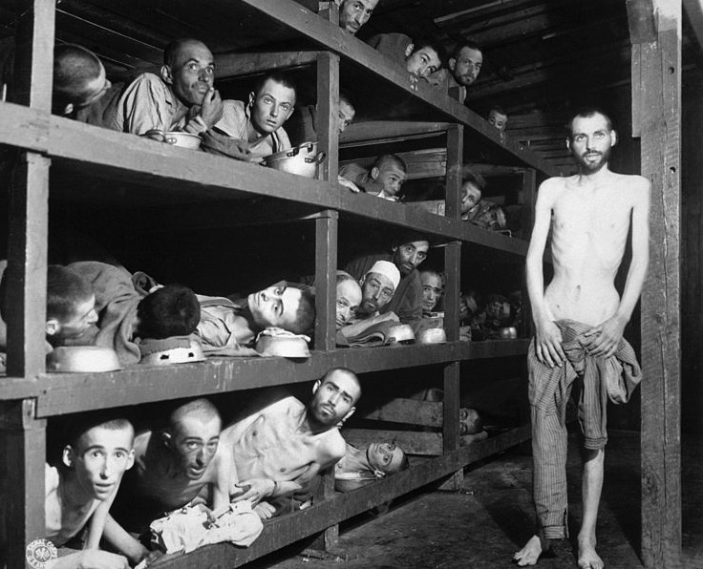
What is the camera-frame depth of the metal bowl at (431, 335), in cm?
543.4
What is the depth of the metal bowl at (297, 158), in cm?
392.6
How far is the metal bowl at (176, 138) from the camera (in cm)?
322.7
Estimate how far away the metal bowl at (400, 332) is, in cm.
498.4
